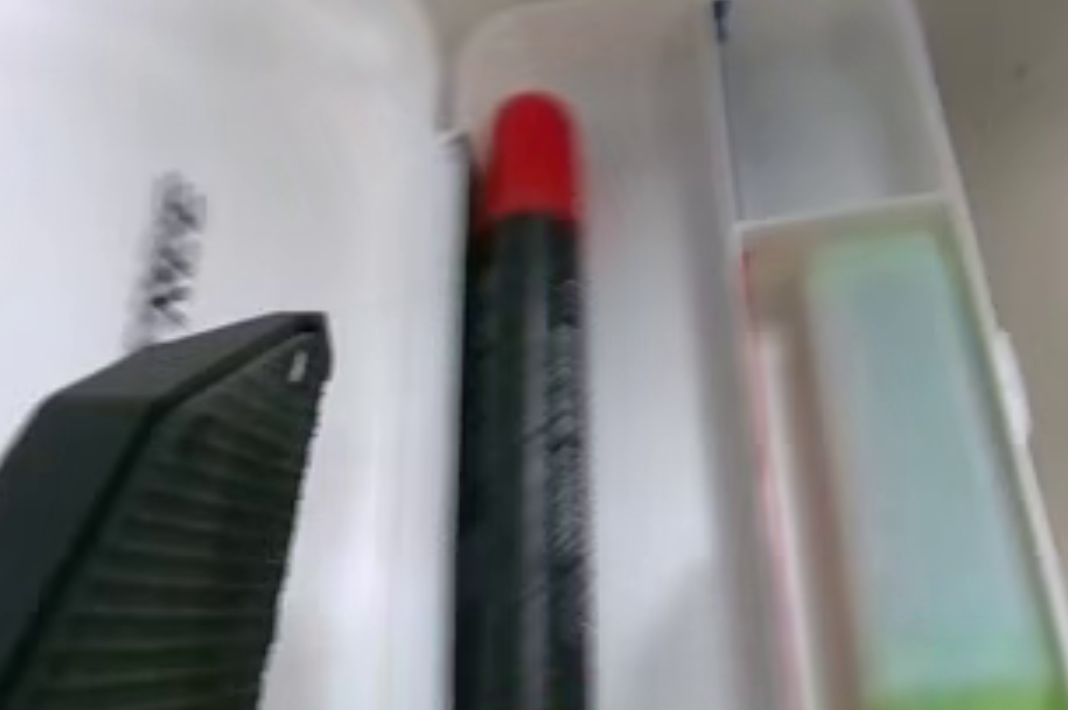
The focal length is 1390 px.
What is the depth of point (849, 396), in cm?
22.7
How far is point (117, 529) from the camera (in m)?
0.07
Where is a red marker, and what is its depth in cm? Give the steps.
Position in the image: (526, 659)
Opposite edges: (463, 444), (583, 444)
Size in the image = 583 - 463 = 120 px
Real size: about 1.9 cm
Depth = focal length * real size / size in the image = 1390 * 1.9 / 120 = 22.0 cm
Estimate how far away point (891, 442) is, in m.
0.22
